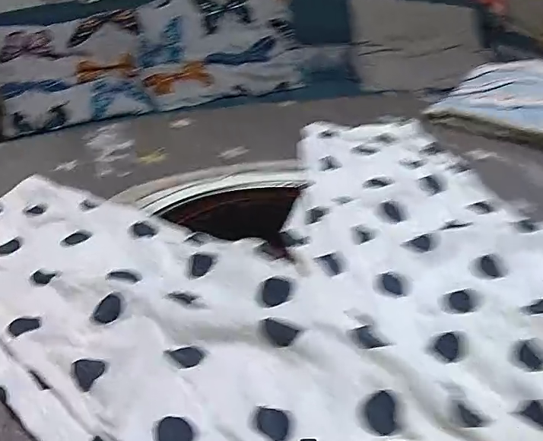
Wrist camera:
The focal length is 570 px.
Q1. How much farther off is the spot at [507, 30] than the spot at [273, 21]?
A1. Something like 304mm.

Q2. Tell me the distance between the camera and the spot at [59, 385].
A2. It's about 248mm away.

Q3. From the camera's point of view, is the spot at [492, 26] or the spot at [138, 285] farther away?
A3. My answer is the spot at [492, 26].

Q4. What's the camera depth reading for the spot at [343, 395]?
A4. Around 238mm.

Q5. distance from camera to the spot at [518, 403]?
A5. Estimated at 232mm.

Q6. how far is the spot at [343, 395] from the spot at [518, 403] in real life
A6. Best guess: 82mm.

